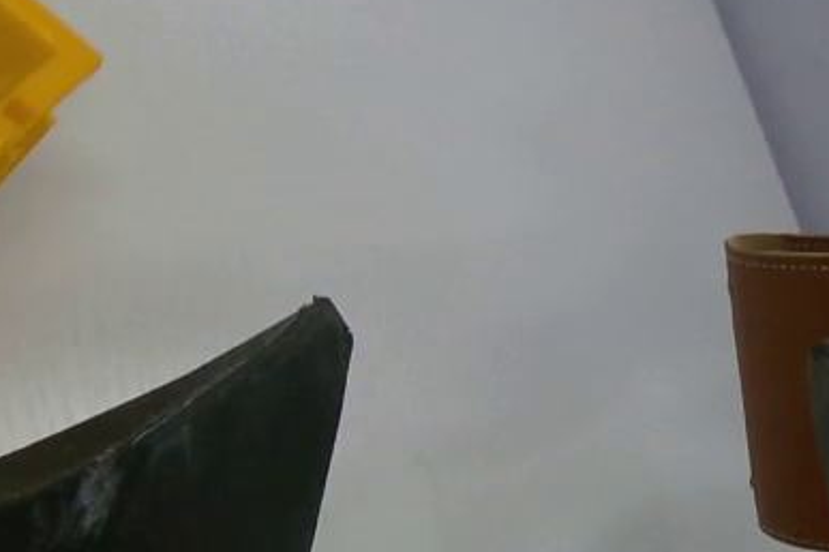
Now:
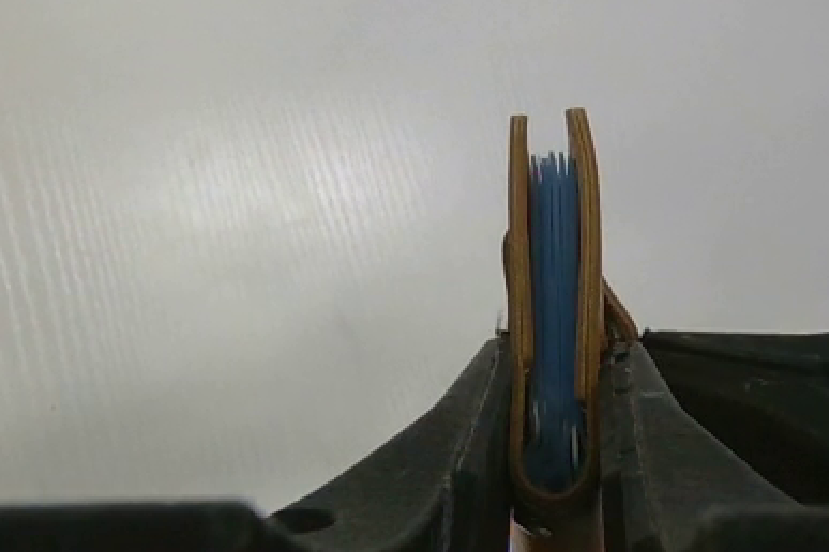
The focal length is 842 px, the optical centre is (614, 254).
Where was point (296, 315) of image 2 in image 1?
[387, 450]
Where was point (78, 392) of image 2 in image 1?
hidden
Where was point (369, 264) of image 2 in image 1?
[442, 404]
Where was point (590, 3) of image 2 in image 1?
[579, 190]
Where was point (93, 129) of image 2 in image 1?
[217, 268]
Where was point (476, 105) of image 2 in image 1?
[509, 268]
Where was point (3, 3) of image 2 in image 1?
[146, 154]
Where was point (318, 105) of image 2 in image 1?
[392, 260]
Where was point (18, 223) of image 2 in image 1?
[155, 351]
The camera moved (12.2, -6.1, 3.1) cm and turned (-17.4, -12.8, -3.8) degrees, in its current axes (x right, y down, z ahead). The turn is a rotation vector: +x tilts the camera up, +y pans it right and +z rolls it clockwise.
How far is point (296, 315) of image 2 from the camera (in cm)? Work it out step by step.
Match in image 1: (387, 450)
Lens distortion: small
Without the rotation = (387, 450) rotated by (17.4, 12.8, 3.8) degrees = (581, 179)
Parallax in x = 581 - 296 = 285 px
Pixels from centre = 581 - 614 = -33 px
Depth = (focal length × move right - pixels from centre × move ahead) / parallax = (842 × 12.2 - (-33) × 3.1) / 285 = (10272.4 - (-102.3)) / 285 = 10374.7 / 285 = 36.4 cm
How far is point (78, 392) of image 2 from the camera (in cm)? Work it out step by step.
Match in image 1: hidden, so can't triangulate
Estimated depth ≈ 31.1 cm
